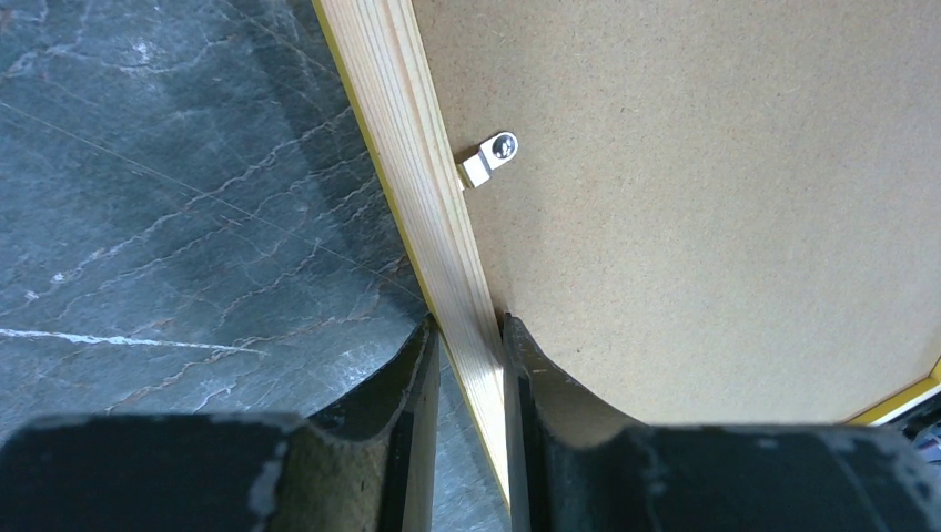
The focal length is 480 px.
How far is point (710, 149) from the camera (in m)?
0.16
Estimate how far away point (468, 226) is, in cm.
13.4
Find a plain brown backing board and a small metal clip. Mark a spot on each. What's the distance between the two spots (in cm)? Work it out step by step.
Plain brown backing board: pixel (707, 215), depth ≈ 17.3 cm
Small metal clip: pixel (498, 149), depth ≈ 12.6 cm
Gap across the image ≈ 7.8 cm
Depth gap = 17.3 - 12.6 = 4.7 cm
Distance = √(gap across the image² + depth gap²) = √(7.8² + 4.7²) = 9.1 cm
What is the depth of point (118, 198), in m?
0.10
